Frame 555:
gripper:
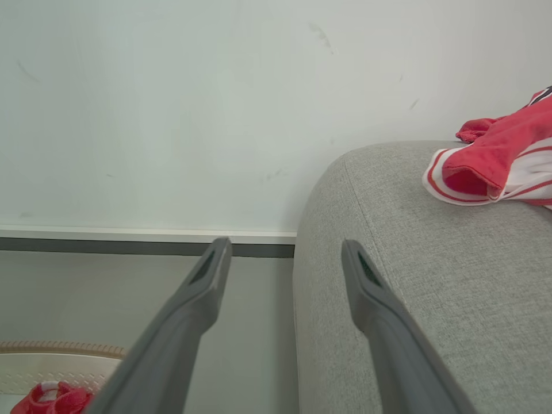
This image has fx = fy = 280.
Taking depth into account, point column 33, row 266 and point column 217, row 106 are 19.9 in apart.
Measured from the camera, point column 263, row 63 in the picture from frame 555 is 16.5 in away.
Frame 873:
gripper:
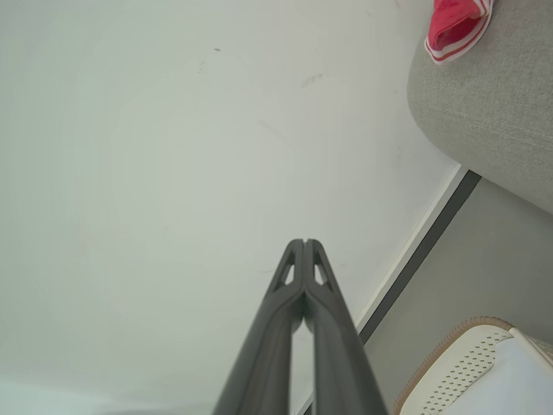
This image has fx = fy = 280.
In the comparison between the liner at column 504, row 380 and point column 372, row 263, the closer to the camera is the liner at column 504, row 380.
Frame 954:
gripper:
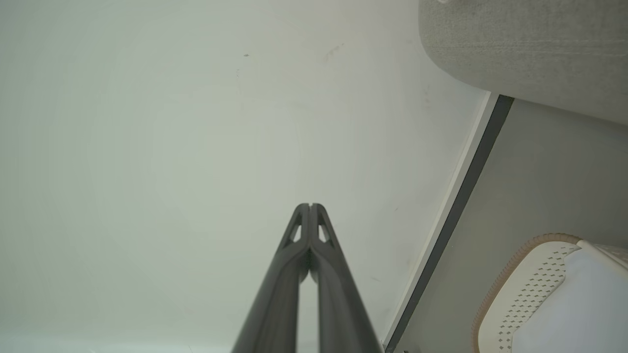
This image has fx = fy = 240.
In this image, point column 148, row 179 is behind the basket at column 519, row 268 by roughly 8.4 in.
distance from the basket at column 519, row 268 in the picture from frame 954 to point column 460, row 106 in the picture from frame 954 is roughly 14.4 in
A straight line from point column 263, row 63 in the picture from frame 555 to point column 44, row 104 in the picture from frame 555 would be 13.6 in long.
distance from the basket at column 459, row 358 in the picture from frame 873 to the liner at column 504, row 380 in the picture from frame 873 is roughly 2.9 in
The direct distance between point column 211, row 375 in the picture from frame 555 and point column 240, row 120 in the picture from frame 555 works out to 16.1 in.
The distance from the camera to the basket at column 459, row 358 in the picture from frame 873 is 15.3 in.
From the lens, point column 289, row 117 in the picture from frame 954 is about 20.7 in away.
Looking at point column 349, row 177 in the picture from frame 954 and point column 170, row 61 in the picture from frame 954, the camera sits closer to point column 170, row 61 in the picture from frame 954.
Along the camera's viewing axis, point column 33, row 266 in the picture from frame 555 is 22.3 in out.
